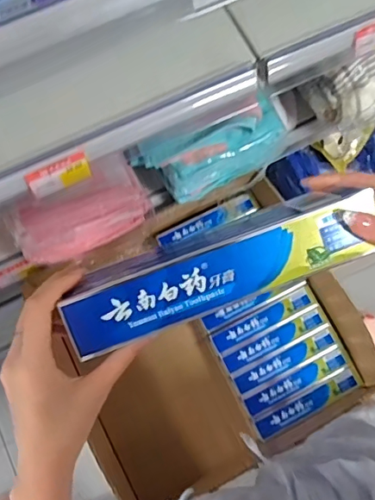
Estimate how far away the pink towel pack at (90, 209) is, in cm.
66.4
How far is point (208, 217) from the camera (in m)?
0.80
